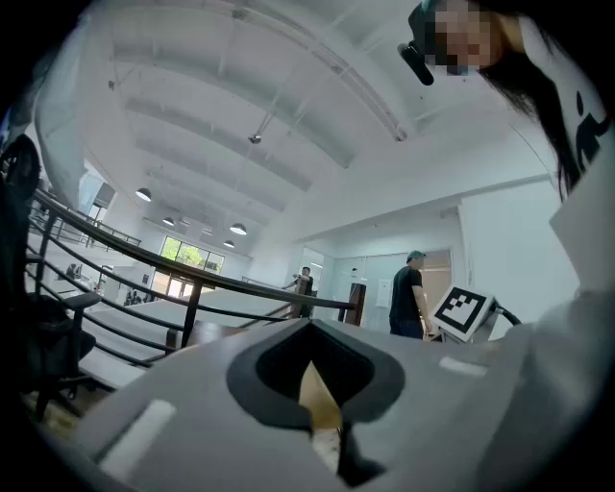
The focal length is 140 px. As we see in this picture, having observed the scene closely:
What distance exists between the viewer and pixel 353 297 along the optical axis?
1675mm

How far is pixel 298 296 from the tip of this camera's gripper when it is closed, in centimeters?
114.4

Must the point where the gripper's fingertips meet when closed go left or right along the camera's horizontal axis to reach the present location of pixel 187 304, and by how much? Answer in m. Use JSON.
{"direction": "left", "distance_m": 0.768}

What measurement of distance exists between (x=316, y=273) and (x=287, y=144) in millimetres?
3448

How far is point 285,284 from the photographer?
344.4 cm

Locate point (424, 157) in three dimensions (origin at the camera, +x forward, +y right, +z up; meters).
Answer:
(1.304, 1.388, 1.097)

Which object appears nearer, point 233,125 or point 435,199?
point 435,199

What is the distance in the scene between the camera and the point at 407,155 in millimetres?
1504

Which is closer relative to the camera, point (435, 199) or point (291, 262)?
point (435, 199)

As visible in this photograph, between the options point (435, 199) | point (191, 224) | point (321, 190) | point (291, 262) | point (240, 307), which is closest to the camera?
point (435, 199)

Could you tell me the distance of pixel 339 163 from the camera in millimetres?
2449

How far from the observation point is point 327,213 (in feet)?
8.370

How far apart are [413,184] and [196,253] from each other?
6629mm

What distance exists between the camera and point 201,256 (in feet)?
16.213

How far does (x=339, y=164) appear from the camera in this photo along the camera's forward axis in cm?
245.7

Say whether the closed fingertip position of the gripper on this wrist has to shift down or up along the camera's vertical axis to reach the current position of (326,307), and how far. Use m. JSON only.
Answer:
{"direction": "down", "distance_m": 0.526}

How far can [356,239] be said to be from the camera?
3.973 metres

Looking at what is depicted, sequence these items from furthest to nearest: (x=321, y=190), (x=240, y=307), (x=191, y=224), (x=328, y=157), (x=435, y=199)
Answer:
(x=191, y=224), (x=321, y=190), (x=328, y=157), (x=240, y=307), (x=435, y=199)

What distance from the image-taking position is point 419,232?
2.792m

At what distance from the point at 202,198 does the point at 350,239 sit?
5.013 metres

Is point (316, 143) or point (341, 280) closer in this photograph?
point (316, 143)

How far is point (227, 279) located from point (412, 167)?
2.235 m

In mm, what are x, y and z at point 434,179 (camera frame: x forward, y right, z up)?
(1173, 1340, 735)

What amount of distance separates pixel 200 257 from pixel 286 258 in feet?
12.685

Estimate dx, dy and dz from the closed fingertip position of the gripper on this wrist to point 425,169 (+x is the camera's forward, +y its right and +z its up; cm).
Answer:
(116.9, 132.2, 95.3)

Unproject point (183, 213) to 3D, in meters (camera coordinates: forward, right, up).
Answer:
(4.584, -4.927, 1.349)

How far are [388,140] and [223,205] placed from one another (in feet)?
16.378
